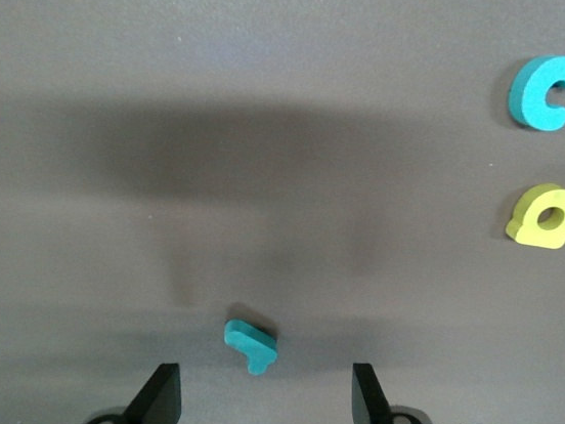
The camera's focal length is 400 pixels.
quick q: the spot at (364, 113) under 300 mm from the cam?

yes

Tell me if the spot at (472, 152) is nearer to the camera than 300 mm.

yes

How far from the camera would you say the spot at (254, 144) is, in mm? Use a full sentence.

The spot at (254, 144) lies at roughly 138 mm from the camera.

